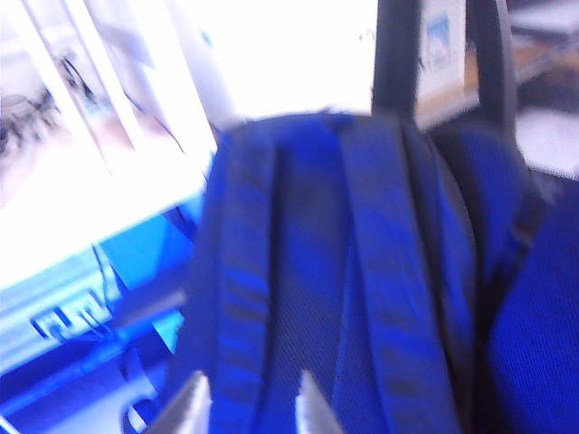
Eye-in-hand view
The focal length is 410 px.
The straight-line distance between the backpack at (334, 271) and the point at (462, 332) is 0.127 m.
The camera sees the backpack at (334, 271) at a depth of 0.410 m.
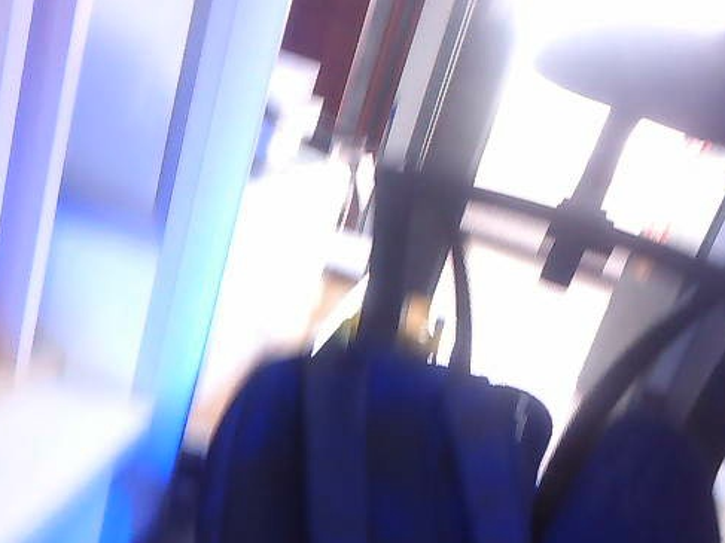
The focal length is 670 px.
The straight-line distance between the backpack at (383, 512) and the point at (651, 250) is 0.460 m.
The camera sees the backpack at (383, 512) at a depth of 0.588 m.
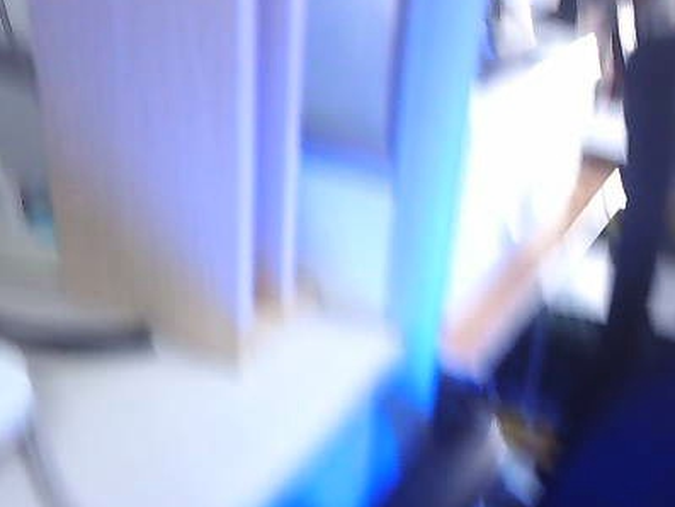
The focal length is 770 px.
The straight-line distance between the point at (663, 79) and the white desk at (199, 441) is 0.558 m.
The camera sees the white desk at (199, 441) at a depth of 0.541 m.
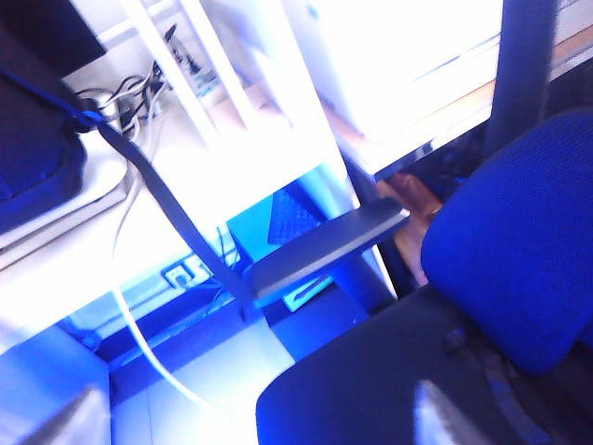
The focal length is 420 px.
The straight-line distance between the chair at (371, 392) and the desk at (267, 139) is 0.411 m.
The camera sees the point at (252, 161) at a depth of 0.661 m.
